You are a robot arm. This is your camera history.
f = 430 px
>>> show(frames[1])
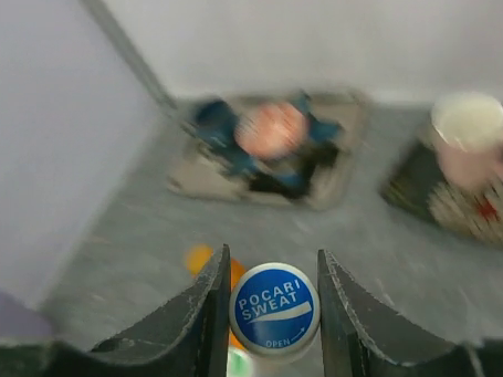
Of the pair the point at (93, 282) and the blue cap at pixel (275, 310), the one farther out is the point at (93, 282).
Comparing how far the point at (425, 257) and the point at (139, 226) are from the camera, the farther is the point at (139, 226).
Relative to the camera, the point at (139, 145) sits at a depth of 38.7 inches.
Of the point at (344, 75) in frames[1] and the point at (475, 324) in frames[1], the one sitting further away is the point at (344, 75) in frames[1].
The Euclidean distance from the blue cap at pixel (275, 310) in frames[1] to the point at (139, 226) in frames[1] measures 29.1 inches.
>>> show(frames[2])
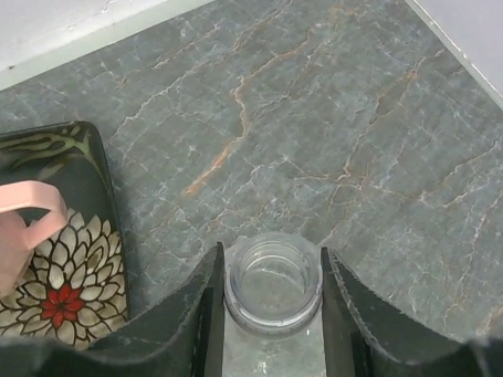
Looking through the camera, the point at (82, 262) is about 12.7 inches away.
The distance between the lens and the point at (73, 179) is 13.6 inches.
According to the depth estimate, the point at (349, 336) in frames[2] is 3.4 inches from the camera.
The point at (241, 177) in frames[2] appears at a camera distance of 14.2 inches.
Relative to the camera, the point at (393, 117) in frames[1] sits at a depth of 28.8 inches.
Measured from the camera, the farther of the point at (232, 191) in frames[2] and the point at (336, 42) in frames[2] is the point at (336, 42) in frames[2].
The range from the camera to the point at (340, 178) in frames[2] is 14.2 inches.
